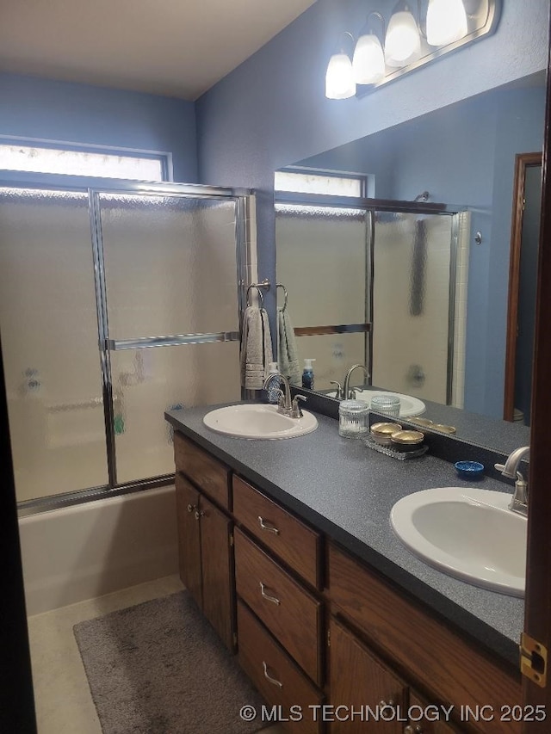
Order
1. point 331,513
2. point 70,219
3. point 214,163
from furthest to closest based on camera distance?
point 214,163, point 70,219, point 331,513

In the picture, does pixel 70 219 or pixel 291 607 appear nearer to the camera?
pixel 291 607

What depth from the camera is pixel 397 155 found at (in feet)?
5.82

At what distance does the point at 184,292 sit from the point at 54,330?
62 cm

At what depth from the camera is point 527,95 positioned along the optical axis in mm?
1339

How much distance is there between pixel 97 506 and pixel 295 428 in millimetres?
1104

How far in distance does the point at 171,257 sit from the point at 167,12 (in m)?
0.98

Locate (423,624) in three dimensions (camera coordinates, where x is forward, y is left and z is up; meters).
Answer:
(1.01, -0.27, -0.48)

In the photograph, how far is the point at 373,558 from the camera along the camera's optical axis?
1104mm

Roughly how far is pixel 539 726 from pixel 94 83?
10.3ft

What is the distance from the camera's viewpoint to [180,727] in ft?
5.66

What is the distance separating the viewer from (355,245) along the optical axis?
207 centimetres

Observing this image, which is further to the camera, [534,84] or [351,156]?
[351,156]

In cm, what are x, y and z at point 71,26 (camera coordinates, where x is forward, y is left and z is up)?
(220, 82, 138)

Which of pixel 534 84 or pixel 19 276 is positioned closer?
pixel 534 84

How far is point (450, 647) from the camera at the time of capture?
95 cm

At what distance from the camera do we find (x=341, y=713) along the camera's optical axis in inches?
50.8

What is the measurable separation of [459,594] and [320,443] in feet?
3.02

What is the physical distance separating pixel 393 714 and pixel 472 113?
148 centimetres

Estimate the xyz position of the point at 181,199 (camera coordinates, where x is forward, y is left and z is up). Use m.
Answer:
(2.56, 0.44, 0.79)

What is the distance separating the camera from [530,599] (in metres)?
0.58

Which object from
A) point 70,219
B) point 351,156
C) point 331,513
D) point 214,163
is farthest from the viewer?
point 214,163

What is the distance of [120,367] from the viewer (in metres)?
2.53
